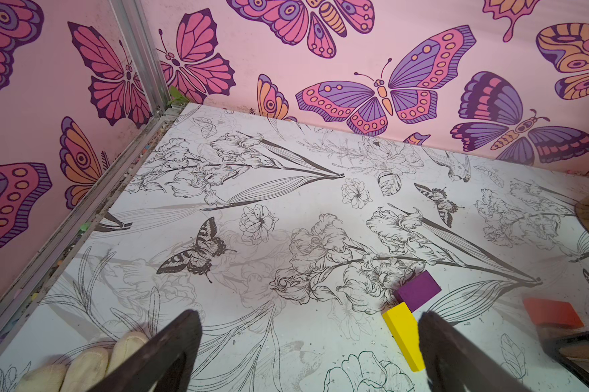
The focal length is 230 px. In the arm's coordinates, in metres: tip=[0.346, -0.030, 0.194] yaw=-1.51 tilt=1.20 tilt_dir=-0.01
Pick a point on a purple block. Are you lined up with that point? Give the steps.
Purple block: pixel (419, 290)
Spot straight below the gripper: (281, 374)
Offset right in the image ≈ 0.171 m
Offset up in the image ≈ 0.084 m
Image right, in the arm's axes = (cos(yaw), sin(yaw)) = (cos(-1.51), sin(-1.51)) = (0.061, -0.998)
Image up, in the arm's axes = (-sin(yaw), cos(yaw)) = (0.998, 0.061)
Move = offset right × image right + offset up × image up = 0.171 × (0.061, -0.998) + 0.084 × (0.998, 0.061) = (0.094, -0.166) m
New position = tip + move = (0.346, -0.030) + (0.094, -0.166) = (0.440, -0.196) m
Length of the move = √(0.094² + (-0.166)²) = 0.191 m
Lined up (within 0.02 m)? 0.191 ≥ 0.02, so no
